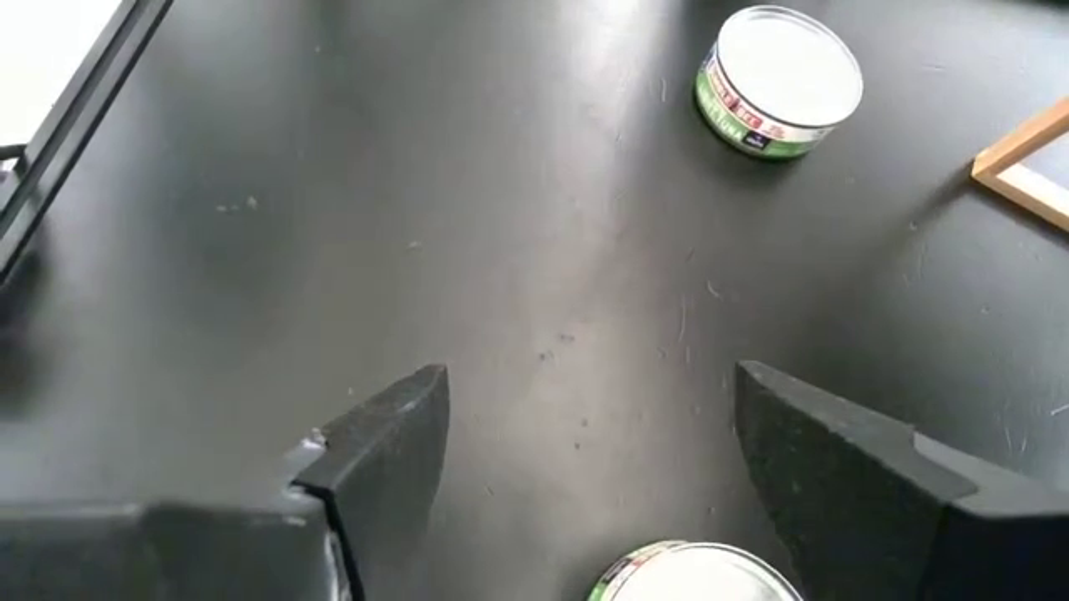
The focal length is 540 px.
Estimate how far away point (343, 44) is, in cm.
29.9
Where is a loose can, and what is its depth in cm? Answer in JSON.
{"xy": [685, 573], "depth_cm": 19.1}
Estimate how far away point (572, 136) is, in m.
0.30
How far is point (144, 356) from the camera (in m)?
0.22
